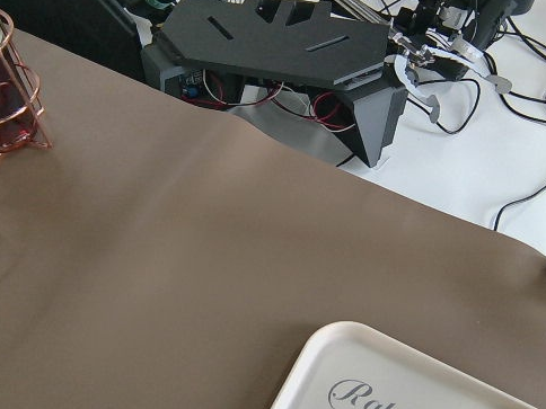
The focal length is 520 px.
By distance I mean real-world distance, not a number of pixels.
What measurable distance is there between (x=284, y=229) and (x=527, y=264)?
0.667ft

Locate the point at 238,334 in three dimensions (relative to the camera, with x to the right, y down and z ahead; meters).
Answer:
(-0.026, 0.098, 0.393)

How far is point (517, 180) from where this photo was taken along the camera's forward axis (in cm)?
60.7

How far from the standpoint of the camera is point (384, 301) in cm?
40.5

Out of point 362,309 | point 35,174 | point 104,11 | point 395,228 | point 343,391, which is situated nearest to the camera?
point 343,391

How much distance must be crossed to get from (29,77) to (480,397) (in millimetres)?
526

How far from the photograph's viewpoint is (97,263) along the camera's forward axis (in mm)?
432

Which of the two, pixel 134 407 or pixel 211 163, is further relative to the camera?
pixel 211 163

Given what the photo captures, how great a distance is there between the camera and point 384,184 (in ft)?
1.99

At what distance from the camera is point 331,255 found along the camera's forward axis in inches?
16.98

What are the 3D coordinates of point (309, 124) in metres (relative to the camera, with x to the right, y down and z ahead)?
(0.046, -0.101, 0.657)

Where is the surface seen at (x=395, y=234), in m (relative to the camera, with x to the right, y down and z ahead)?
(0.105, 0.026, 0.441)

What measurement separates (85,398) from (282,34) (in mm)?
402

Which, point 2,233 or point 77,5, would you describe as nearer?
point 2,233

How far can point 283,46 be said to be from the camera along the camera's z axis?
55.2 cm

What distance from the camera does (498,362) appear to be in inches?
14.70

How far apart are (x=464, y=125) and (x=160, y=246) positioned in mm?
428

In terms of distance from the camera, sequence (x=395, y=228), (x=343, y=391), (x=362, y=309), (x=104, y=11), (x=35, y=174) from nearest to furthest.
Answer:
1. (x=343, y=391)
2. (x=362, y=309)
3. (x=395, y=228)
4. (x=35, y=174)
5. (x=104, y=11)

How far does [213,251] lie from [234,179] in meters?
0.08

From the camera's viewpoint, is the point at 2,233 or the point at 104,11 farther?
the point at 104,11

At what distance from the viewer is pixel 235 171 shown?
485 millimetres

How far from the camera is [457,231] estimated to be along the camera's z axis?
0.44 m

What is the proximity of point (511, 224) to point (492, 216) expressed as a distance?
0.02 meters
